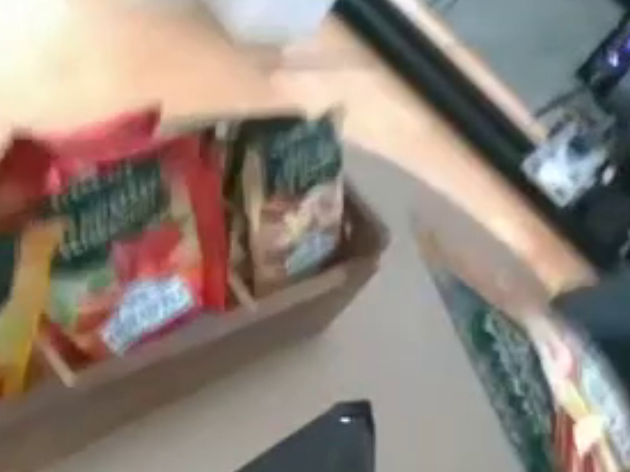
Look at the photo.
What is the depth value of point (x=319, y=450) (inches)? It's about 3.3 in away.
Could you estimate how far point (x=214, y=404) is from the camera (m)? About 0.311 m from the camera.
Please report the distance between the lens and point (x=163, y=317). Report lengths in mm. 263 mm, roughly.
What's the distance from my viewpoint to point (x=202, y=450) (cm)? Somewhere near 29.4 cm.
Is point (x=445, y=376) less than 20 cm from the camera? nope
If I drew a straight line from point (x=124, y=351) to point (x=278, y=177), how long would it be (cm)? Just about 9.2 cm.
